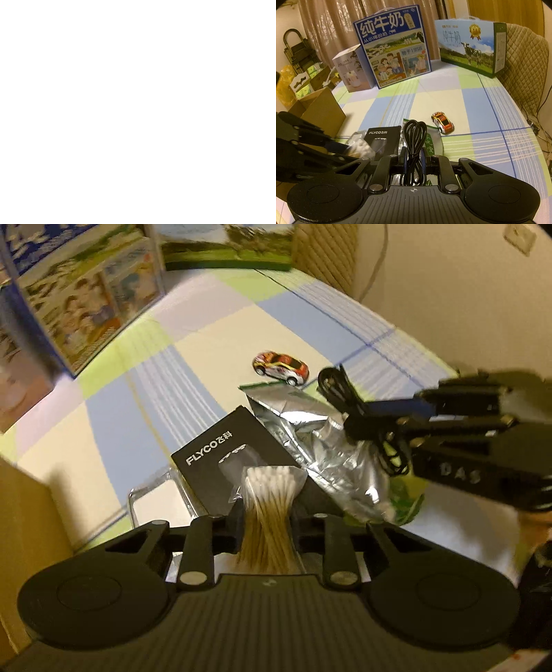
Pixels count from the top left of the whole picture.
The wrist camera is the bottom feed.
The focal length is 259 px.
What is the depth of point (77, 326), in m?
0.255
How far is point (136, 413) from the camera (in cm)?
26.9
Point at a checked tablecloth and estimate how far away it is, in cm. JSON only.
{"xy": [114, 417], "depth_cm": 26.6}
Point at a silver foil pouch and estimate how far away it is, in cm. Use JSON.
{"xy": [331, 452], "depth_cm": 20.1}
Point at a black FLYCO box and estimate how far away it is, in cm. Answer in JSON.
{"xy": [221, 448], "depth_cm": 20.3}
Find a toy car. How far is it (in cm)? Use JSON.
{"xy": [281, 367], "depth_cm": 27.6}
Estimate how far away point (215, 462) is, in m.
0.197
